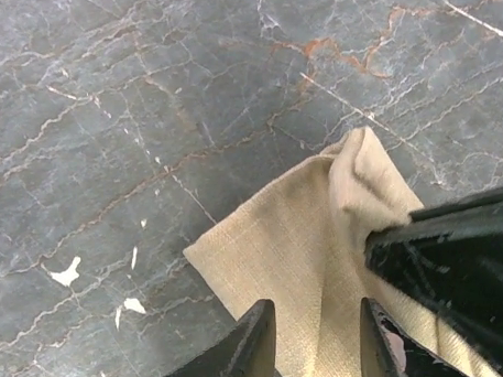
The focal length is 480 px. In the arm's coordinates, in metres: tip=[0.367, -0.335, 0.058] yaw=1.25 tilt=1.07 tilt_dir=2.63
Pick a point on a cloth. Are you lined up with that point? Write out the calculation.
Cloth: pixel (281, 252)
Going straight down, the gripper lands at: (285, 313)
Error right in the picture: about -0.002 m
Error up in the picture: about 0.024 m
Picture right, in the arm's axes = (cos(yaw), sin(yaw)) = (cos(1.25), sin(1.25)) = (0.315, 0.949)
Picture up, in the arm's axes = (-sin(yaw), cos(yaw)) = (-0.949, 0.315)
Move = error right * picture right + error up * picture up = -0.002 * (0.315, 0.949) + 0.024 * (-0.949, 0.315) = (-0.023, 0.006) m
New position = tip + move = (0.367, -0.335) + (-0.023, 0.006) = (0.344, -0.329) m
Length of the move = sqrt((-0.023)^2 + 0.006^2) = 0.024 m
Lined up (within 0.02 m)? 0.024 >= 0.02, so no
